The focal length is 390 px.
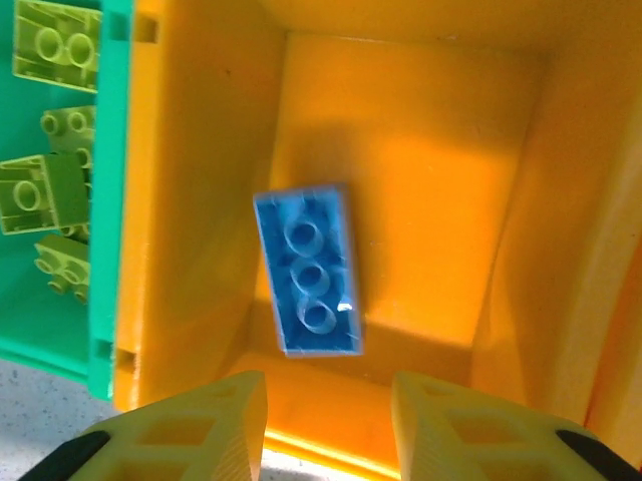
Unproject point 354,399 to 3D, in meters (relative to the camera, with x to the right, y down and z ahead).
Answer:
(0.014, 0.066, 0.166)

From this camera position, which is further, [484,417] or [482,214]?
[482,214]

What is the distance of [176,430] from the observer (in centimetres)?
7.1

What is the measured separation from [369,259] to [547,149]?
7.6 centimetres

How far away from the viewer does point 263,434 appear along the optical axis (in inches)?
3.52

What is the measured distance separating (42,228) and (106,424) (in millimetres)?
146

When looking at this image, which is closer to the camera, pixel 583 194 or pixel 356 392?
pixel 583 194

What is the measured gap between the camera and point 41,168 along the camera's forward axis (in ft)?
0.56

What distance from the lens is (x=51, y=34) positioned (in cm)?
16.1

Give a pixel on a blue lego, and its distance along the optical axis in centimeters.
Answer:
(308, 271), 14.7 centimeters

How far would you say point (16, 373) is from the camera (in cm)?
23.8

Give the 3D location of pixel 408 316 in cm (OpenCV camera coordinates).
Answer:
(3.7, 3.0, 16.7)

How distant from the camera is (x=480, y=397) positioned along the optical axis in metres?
0.07

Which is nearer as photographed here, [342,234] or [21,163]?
[342,234]

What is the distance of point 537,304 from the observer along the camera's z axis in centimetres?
10.6

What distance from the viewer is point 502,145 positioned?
14.7cm

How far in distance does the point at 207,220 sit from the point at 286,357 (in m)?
0.08

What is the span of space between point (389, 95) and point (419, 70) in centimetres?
1.4
